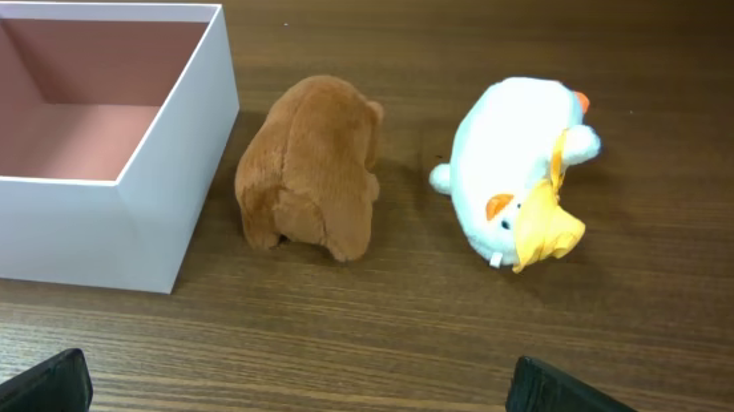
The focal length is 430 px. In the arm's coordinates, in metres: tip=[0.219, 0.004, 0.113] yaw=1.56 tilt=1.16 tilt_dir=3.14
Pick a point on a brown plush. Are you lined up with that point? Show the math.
Brown plush: at (311, 170)
Where the gripper would land, going straight down: below the picture
Offset right in the picture ≈ 0.002 m
Offset up in the picture ≈ 0.130 m
Picture right, in the arm's axes = (cos(yaw), sin(yaw)) = (cos(1.56), sin(1.56)) = (0.011, 1.000)
Picture up, in the arm's axes = (-sin(yaw), cos(yaw)) = (-1.000, 0.011)
Move = offset right × picture right + offset up × picture up = 0.002 × (0.011, 1.000) + 0.130 × (-1.000, 0.011) = (-0.130, 0.003) m
Target = tip + move = (0.219, 0.004) + (-0.130, 0.003) = (0.089, 0.007) m
Length of the move = √((-0.130)² + 0.003²) = 0.130 m
Lined up (within 0.02 m)? 0.130 ≥ 0.02, so no
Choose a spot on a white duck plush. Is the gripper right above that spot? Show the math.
White duck plush: at (511, 176)
Where the gripper would land, going straight down: below the picture
Offset right in the picture ≈ 0.113 m
Offset up in the picture ≈ 0.141 m
Picture right, in the arm's axes = (cos(yaw), sin(yaw)) = (cos(1.56), sin(1.56)) = (0.011, 1.000)
Picture up, in the arm's axes = (-sin(yaw), cos(yaw)) = (-1.000, 0.011)
Move = offset right × picture right + offset up × picture up = 0.113 × (0.011, 1.000) + 0.141 × (-1.000, 0.011) = (-0.140, 0.115) m
Target = tip + move = (0.219, 0.004) + (-0.140, 0.115) = (0.079, 0.119) m
Length of the move = √((-0.140)² + 0.115²) = 0.181 m
Lined up (within 0.02 m)? 0.181 ≥ 0.02, so no
